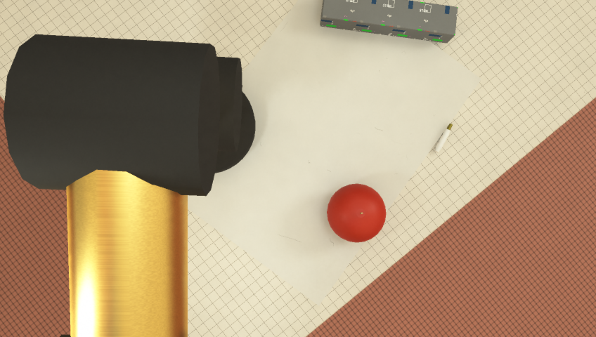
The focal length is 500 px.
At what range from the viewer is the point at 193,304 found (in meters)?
0.735

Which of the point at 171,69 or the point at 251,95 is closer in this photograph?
the point at 171,69

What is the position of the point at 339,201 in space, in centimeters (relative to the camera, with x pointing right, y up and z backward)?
(5.6, -4.6, -68.9)

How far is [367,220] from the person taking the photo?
0.678 meters

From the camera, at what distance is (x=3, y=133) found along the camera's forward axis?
1.593m

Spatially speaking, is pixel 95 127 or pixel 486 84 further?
pixel 486 84

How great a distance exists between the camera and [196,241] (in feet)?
2.435

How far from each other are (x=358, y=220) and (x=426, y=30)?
11.80 inches

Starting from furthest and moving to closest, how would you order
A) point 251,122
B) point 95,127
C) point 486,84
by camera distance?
point 486,84
point 251,122
point 95,127

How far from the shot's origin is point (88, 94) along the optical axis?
0.307m

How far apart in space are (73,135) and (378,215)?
457mm

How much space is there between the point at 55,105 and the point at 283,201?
47.1cm

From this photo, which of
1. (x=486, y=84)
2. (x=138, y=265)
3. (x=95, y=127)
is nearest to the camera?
(x=95, y=127)

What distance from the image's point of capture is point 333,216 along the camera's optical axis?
69.2 cm

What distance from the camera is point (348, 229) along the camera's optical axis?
0.683 meters

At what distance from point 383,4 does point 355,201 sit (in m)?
0.297

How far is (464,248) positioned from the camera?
162.3cm

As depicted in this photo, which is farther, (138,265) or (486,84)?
(486,84)

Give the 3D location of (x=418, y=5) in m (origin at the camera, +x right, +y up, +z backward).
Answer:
(0.178, 0.241, -0.743)

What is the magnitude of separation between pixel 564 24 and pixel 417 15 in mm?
247

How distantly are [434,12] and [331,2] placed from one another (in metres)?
0.154

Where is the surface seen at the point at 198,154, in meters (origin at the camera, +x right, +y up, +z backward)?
(-0.062, 0.009, -0.316)

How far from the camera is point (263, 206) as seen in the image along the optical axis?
749 mm
